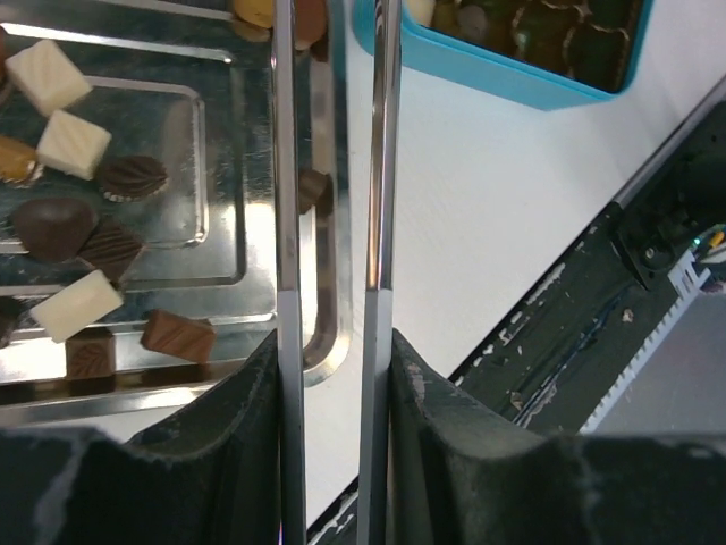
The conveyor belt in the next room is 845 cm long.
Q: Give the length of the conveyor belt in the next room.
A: The conveyor belt in the next room is 845 cm long.
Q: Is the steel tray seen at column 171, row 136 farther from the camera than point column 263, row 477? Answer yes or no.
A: yes
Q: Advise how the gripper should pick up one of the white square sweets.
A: Grip its sides gently, without squeezing.
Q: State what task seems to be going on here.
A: A gripper seems to be picking and placing chocolates between a metal tray and a blue container.
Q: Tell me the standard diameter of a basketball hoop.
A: About 46 cm (18 inches).
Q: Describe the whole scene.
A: A shiny metal tray holding assorted brown and white chocolates sits on a white surface, with part of a blue container at the top. Two long metal gripper fingers reach across the middle of the view from dark mounts at the bottom. Dark, worn-looking equipment runs along the right side.
